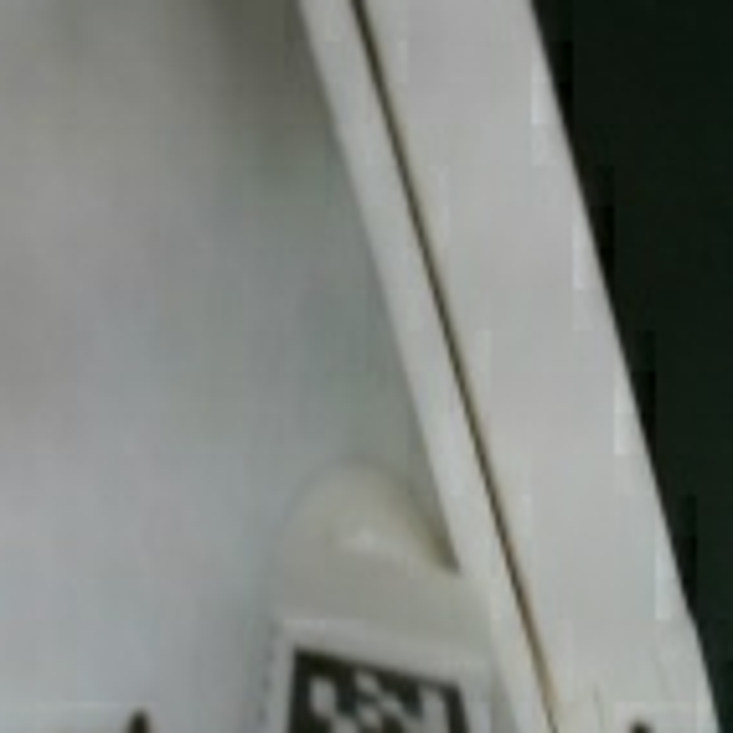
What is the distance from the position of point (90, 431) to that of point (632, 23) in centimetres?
10.2

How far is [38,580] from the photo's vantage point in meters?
0.145

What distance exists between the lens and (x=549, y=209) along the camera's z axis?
11.5 centimetres

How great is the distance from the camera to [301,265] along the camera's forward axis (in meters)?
0.141

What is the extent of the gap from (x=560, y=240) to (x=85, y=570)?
0.291ft

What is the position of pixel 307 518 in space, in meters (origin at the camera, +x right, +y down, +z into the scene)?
(-0.011, 0.015, 0.144)

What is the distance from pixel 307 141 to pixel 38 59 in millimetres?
46

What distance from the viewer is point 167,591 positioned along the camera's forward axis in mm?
146

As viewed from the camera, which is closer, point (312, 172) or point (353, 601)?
point (353, 601)

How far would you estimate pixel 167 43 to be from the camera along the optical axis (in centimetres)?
13.7

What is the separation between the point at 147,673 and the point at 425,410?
63 millimetres

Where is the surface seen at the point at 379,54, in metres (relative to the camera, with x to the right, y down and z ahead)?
(0.002, -0.024, 0.113)

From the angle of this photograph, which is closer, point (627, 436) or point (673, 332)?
point (627, 436)

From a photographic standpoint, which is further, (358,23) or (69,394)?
(69,394)

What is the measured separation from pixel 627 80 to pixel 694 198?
0.016 m

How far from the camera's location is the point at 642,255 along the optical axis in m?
0.143

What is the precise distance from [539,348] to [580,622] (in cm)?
2.4

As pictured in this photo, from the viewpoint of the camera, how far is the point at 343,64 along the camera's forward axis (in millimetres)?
113

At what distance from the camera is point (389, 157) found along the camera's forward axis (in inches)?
4.47

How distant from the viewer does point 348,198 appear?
0.458 feet

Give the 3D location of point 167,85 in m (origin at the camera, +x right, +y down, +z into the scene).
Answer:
(-0.034, -0.027, 0.138)
